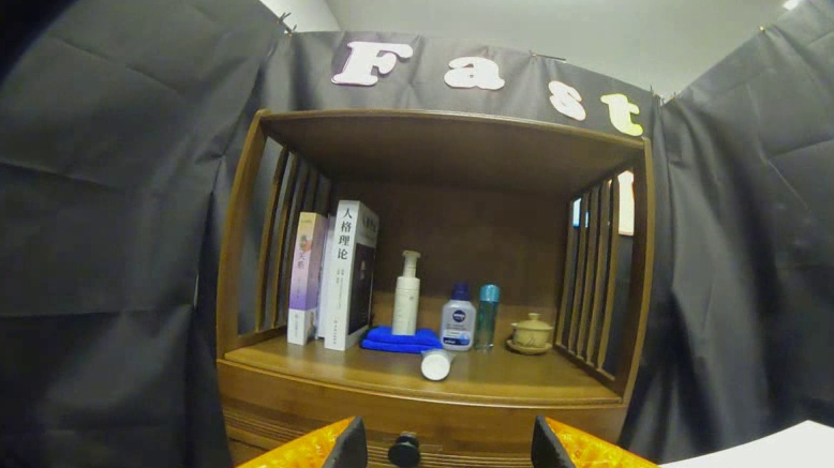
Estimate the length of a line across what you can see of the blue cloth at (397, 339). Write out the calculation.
True size ≈ 13.3 cm
Edges: (363, 337), (441, 343)
Size in pixels = √((441 − 363)² + (343 − 337)²) = 78 px
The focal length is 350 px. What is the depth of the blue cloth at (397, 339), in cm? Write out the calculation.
Distance from the camera = focal length × true size / size in pixels = 350 × 13.3 / 78 = 59.7 cm
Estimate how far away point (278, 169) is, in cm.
48.7
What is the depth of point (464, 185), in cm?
71.0
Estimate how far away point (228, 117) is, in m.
0.84
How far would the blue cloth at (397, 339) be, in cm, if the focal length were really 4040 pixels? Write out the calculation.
Distance from the camera = focal length × true size / size in pixels = 4040 × 13.3 / 78 = 688.9 cm
